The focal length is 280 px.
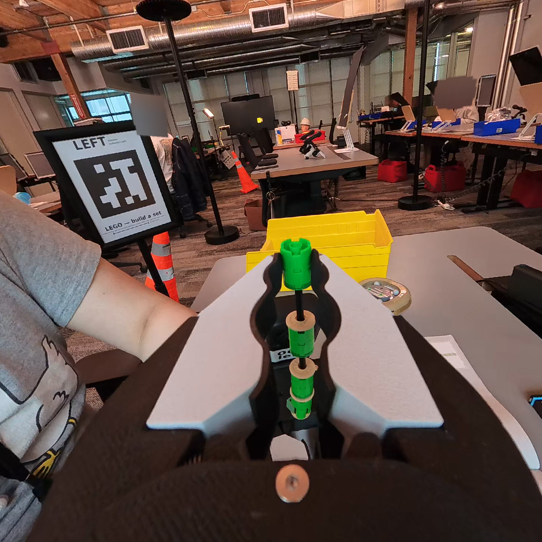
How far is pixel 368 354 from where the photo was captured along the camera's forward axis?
0.254 feet

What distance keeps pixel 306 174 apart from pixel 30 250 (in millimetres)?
1552

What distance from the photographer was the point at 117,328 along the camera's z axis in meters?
0.411

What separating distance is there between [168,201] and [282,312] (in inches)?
32.45

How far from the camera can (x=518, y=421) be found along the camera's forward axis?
10.74 inches

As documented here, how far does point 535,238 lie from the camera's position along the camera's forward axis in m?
2.043

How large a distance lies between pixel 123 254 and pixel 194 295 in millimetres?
1534

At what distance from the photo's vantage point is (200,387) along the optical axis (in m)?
0.072

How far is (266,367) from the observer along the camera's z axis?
0.251ft

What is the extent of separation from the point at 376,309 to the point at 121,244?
3.045ft

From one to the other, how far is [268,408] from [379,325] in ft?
0.140

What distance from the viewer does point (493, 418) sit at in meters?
0.058

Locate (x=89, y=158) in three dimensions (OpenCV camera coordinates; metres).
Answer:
(-0.454, -0.281, 0.791)

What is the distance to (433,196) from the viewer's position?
135.23 inches

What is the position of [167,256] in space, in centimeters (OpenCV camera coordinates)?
(-48.5, -5.8, 142.7)

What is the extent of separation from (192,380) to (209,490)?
2.9cm

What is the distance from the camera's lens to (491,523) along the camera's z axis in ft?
0.131

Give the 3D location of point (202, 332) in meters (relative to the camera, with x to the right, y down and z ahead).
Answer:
(-0.021, 0.020, 0.091)
